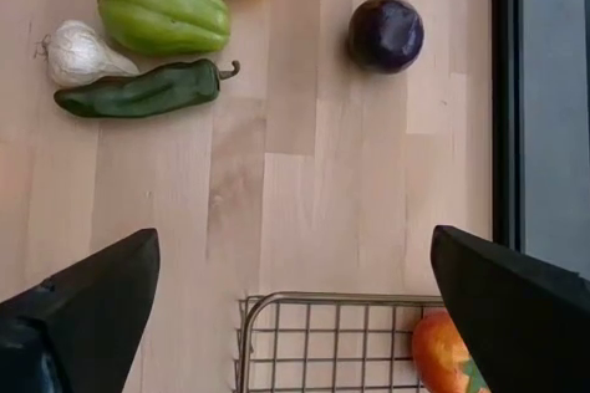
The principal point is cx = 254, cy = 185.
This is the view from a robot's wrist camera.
Q: Could you estimate how far the purple ball is from the gripper's fingertips in each direction? Please give signed x, y, z in mm, where the axes are x forward, y left, z up.
A: (237, -101, 149)
Q: Determine where the dark green pepper lies with respect to the gripper's fingertips, reporting x, y, z in mm with camera axes x forward, y left, z up.
A: (204, 97, 90)
Q: Along the camera's axes (x forward, y left, z up), how many mm is the green squash from the gripper's fingertips in x, in y, and in z? Make each value positive if it lies on that axis's positive side of the fingertips.
A: (194, 80, 152)
